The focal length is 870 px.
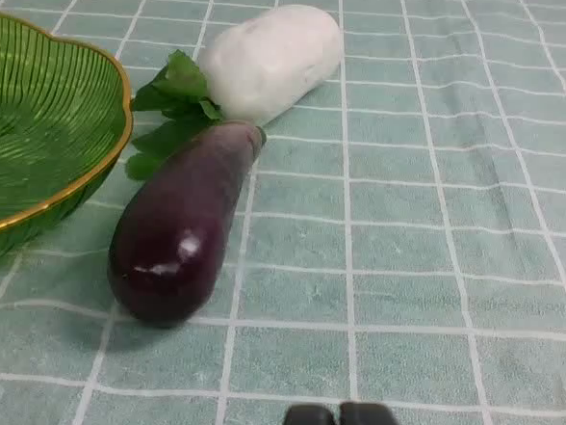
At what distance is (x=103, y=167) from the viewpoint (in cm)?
37.2

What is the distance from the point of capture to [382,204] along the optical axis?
0.43 meters

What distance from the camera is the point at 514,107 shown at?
1.715 ft

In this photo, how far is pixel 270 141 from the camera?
0.48 metres

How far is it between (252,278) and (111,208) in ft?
0.28

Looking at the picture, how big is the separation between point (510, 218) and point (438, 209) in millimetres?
35

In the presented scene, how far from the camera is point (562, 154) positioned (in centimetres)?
47.6

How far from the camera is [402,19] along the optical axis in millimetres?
635

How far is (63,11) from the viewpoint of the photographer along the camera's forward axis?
2.023 ft

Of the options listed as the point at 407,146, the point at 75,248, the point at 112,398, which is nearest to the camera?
the point at 112,398

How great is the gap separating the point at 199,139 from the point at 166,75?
5.1 centimetres

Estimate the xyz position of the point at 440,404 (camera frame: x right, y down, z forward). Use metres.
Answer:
(0.058, 0.070, 0.316)

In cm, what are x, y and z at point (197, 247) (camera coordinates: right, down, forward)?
(-3.3, 1.3, 33.7)

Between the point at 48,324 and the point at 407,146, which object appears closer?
the point at 48,324

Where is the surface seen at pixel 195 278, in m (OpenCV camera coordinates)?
(-0.033, 0.025, 0.332)

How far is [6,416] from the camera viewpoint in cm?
30.2

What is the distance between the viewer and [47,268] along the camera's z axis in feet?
1.22

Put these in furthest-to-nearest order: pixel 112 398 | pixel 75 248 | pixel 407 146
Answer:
pixel 407 146 > pixel 75 248 > pixel 112 398

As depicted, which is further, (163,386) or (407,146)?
(407,146)

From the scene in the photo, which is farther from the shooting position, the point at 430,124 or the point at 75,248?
the point at 430,124

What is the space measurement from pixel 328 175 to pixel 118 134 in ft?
0.35

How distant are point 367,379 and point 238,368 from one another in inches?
1.92

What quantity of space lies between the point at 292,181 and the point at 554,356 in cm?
16.2
